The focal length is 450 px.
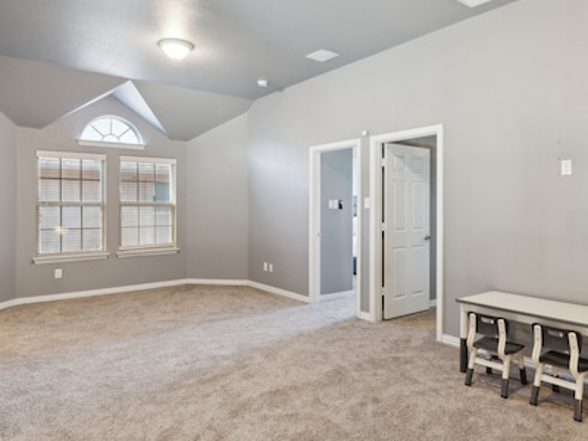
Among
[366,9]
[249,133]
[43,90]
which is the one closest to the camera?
[366,9]

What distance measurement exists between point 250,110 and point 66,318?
12.1 ft

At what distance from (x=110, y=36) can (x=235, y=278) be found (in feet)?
12.8

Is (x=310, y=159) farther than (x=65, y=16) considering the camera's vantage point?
Yes

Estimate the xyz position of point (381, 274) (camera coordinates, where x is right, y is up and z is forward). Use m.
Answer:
(0.96, -0.58, 4.82)

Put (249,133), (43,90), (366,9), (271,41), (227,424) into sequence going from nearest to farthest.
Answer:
1. (227,424)
2. (366,9)
3. (271,41)
4. (43,90)
5. (249,133)

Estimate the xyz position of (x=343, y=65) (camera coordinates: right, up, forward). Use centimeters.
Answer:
(57, 178, 502)

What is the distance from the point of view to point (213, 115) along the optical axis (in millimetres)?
6694

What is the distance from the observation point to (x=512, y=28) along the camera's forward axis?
11.2 feet

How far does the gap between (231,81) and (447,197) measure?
3225 mm

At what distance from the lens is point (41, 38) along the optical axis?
172 inches

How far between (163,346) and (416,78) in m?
3.42

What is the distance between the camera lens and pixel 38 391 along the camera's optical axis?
316 cm

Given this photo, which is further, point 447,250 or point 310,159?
point 310,159

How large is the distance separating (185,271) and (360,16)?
4900 mm

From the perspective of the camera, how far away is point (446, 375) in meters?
3.27

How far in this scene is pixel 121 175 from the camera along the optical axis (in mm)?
6643

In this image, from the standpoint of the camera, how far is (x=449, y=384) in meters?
3.10

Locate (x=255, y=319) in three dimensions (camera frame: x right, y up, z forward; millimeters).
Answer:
(-415, -1077, 4951)

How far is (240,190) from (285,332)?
10.0 feet

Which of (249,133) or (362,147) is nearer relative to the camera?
(362,147)

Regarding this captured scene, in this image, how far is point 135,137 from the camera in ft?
22.2

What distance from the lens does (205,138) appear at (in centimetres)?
706
